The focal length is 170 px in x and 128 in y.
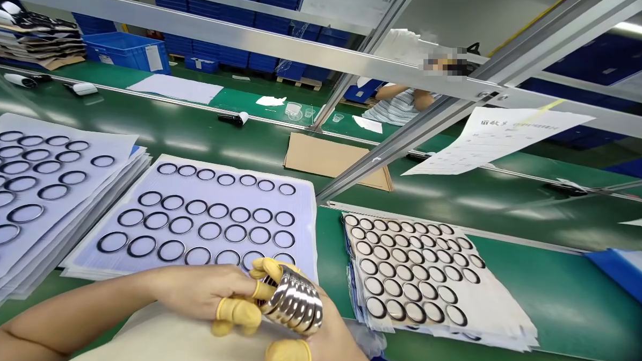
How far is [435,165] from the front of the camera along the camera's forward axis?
16.42 inches

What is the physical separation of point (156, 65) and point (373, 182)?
2.023 m

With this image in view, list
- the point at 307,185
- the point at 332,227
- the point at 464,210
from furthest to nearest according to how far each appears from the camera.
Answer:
the point at 464,210 > the point at 332,227 > the point at 307,185

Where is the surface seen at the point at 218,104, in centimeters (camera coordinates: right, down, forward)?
(-60.8, -63.6, 90.1)

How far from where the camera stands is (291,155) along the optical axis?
0.830 metres

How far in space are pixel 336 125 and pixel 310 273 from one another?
1.152 meters

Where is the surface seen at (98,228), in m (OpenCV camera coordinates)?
(-0.466, 0.144, 0.229)

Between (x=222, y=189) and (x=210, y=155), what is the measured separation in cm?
67.2

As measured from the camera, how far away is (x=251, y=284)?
0.158m

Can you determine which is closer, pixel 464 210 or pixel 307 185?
pixel 307 185

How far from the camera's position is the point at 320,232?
63.8 centimetres

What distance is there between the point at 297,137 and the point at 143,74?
5.372ft

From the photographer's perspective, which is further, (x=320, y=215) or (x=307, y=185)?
(x=320, y=215)

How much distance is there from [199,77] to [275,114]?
9.875ft

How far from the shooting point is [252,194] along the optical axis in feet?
1.517

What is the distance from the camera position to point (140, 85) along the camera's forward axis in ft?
2.320

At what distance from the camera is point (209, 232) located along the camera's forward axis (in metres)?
0.344

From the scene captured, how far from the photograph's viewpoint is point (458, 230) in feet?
3.156

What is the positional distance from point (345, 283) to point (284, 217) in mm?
334

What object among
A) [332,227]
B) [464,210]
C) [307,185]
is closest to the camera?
[307,185]

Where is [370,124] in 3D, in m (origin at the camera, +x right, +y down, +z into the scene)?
(0.332, -0.545, 1.457)

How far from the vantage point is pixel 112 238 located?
23.5 cm
